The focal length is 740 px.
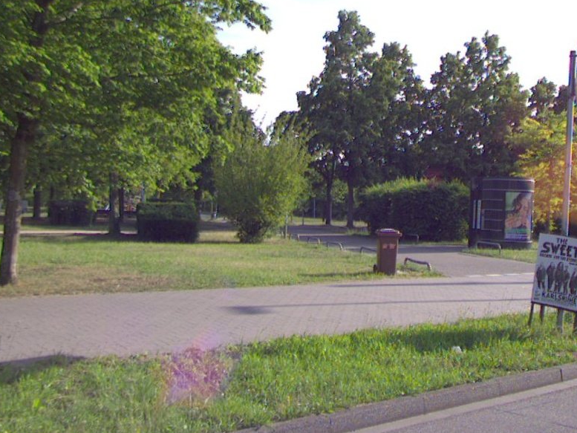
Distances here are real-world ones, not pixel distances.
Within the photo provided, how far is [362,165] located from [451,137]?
807 cm

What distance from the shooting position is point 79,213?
40510 millimetres

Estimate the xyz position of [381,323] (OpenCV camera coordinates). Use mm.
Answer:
(1097, 1209, 8596)

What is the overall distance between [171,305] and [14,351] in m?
3.04

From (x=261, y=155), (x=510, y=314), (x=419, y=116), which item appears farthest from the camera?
(x=419, y=116)

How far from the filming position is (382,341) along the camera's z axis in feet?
24.6

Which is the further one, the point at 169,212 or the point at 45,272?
the point at 169,212

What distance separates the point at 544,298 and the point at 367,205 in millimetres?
30000

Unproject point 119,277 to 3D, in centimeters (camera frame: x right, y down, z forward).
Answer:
(-292, 102, 1294)

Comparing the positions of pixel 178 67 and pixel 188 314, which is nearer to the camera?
pixel 188 314

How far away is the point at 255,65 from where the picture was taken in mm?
13332

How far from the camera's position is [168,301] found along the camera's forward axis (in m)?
9.86

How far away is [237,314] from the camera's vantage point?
9.12 m

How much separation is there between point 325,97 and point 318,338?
146 ft

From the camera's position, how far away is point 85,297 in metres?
9.95

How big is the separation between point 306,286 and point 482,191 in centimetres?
1753

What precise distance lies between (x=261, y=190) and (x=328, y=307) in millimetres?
18332

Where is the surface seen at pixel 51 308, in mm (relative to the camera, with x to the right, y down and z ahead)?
(-2829, 1060, 8978)

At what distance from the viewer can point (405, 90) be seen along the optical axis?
54288 millimetres

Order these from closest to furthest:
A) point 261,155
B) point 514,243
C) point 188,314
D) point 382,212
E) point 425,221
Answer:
point 188,314, point 514,243, point 261,155, point 425,221, point 382,212

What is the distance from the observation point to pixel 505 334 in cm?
821

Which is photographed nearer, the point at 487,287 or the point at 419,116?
the point at 487,287

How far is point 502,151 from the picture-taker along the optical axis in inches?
1925
